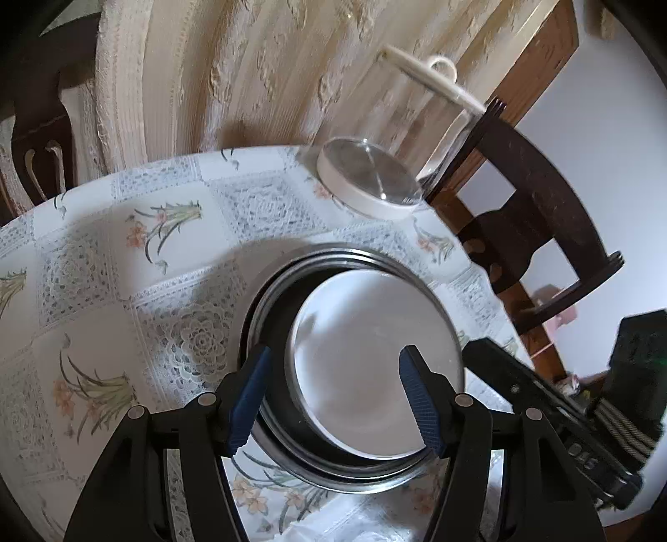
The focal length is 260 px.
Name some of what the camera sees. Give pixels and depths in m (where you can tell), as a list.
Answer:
- metal bowl [258,308]: 0.136 m
- glass jug [396,166]
- white bowl [375,358]

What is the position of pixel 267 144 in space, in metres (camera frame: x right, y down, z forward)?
(-0.176, -0.364, 0.590)

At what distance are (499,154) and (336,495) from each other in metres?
0.532

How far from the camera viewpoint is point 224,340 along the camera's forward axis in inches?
6.55

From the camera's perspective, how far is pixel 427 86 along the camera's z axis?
17.9 centimetres

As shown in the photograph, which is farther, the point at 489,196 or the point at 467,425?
the point at 489,196

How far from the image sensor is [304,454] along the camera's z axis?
0.106 m

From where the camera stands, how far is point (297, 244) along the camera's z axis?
0.234m

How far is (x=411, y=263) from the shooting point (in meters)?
0.288

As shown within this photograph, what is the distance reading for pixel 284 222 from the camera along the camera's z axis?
24.3cm

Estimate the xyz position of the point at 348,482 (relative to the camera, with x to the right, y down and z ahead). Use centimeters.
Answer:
(0.7, 10.4, 10.4)

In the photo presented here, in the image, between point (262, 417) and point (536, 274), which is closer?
point (262, 417)

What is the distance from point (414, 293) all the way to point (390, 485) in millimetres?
127

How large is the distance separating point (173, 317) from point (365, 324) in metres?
0.136

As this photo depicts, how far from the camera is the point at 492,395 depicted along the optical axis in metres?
0.234

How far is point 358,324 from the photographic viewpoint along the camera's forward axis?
0.162 metres

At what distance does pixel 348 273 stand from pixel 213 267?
0.112 meters

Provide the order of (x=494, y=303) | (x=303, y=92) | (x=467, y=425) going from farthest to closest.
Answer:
(x=303, y=92) → (x=494, y=303) → (x=467, y=425)
